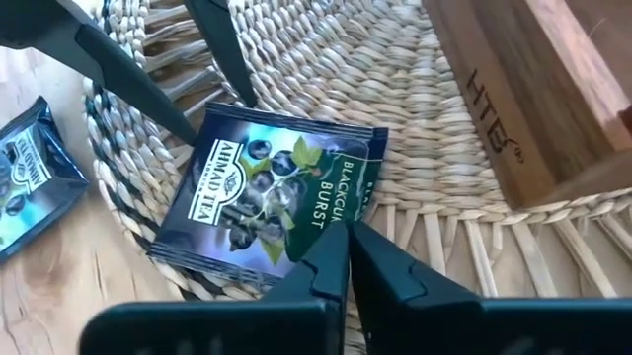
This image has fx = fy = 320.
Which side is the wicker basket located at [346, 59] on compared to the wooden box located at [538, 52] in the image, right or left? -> left
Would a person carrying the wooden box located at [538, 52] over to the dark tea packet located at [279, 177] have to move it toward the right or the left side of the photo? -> left
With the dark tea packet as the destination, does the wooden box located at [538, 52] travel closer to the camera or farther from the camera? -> farther
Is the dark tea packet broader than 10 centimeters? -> no
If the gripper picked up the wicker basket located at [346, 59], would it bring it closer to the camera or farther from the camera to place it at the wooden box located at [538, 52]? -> closer
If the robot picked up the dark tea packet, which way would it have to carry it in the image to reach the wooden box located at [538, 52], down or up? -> up
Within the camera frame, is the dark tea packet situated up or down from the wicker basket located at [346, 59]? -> down
